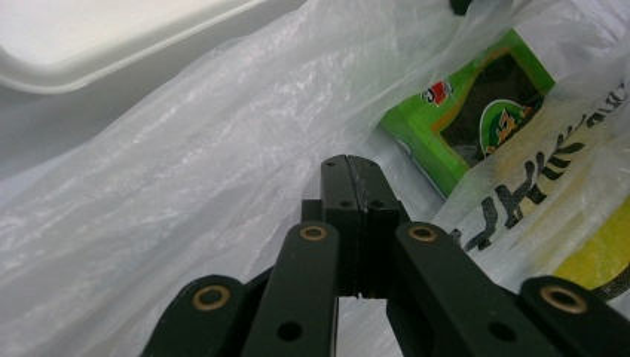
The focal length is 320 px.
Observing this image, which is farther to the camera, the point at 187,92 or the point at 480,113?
the point at 480,113

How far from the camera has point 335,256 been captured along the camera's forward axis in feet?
0.215

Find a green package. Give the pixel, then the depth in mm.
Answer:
[477, 112], 148 mm

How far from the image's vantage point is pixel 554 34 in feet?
0.725

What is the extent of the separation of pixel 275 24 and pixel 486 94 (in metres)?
0.103

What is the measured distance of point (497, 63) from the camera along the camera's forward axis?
162 millimetres

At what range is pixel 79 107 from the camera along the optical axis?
0.104 meters

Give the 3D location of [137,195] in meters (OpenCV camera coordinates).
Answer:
(-0.058, 0.006, 0.105)

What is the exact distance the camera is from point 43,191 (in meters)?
0.094

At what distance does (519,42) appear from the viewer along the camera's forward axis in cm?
17.2

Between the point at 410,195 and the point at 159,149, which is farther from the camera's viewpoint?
the point at 410,195

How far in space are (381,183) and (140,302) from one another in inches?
3.19

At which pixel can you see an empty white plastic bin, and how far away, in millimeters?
[76, 51], 108 millimeters

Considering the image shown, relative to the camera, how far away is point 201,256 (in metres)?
0.096

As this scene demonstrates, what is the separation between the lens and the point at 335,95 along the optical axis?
5.26 inches

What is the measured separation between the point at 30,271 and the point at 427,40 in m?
0.186

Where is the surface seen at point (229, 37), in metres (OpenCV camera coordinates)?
(-0.034, -0.056, 0.128)

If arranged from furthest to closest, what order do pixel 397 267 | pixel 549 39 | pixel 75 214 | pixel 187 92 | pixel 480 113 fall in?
pixel 549 39
pixel 480 113
pixel 187 92
pixel 75 214
pixel 397 267

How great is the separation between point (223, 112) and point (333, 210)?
5.8 centimetres
